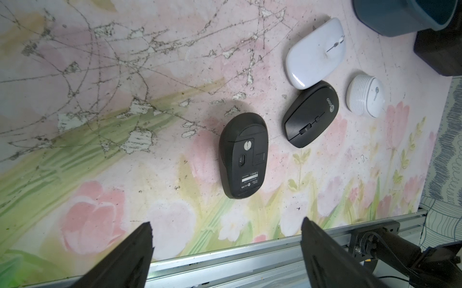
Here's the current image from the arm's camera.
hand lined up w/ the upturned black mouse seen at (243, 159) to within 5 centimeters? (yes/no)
yes
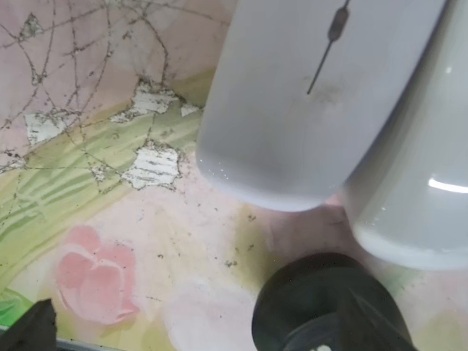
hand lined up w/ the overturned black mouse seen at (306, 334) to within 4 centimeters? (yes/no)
no
